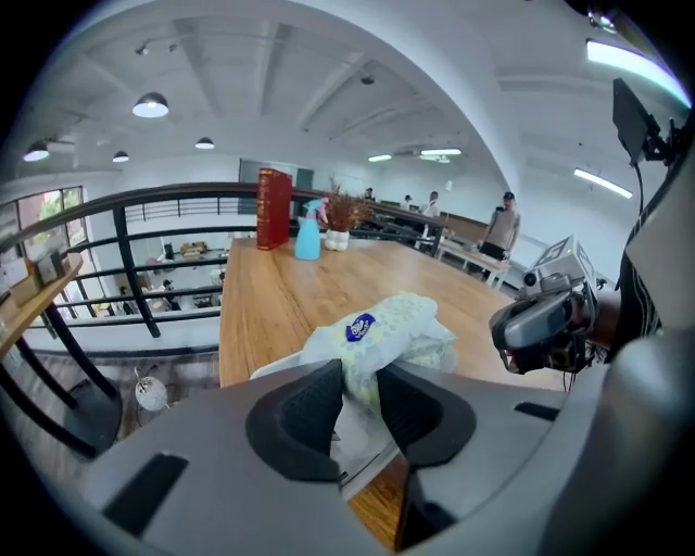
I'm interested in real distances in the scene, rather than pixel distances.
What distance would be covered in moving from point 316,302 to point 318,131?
6419mm

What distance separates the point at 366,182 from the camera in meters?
5.854

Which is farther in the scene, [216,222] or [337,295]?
[216,222]

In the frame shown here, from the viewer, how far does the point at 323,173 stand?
5.304m

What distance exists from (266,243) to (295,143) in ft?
19.998

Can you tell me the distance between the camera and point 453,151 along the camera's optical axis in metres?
3.096

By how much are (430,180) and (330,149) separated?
3.599 metres

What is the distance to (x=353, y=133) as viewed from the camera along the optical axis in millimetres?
4080

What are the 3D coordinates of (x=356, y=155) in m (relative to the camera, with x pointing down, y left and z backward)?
(-4.551, -0.079, -5.244)

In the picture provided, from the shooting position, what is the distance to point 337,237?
639 millimetres

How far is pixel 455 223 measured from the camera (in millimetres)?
4152

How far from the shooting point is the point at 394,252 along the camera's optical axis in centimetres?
84.8

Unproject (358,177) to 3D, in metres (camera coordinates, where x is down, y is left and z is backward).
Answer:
(-3.874, -0.166, -5.693)

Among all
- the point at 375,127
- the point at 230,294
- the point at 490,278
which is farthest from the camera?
the point at 375,127

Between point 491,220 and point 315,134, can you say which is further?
point 315,134

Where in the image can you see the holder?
(275, 368)

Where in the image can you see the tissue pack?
(397, 327)

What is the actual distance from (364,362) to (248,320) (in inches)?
9.37

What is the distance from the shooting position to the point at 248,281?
347 mm
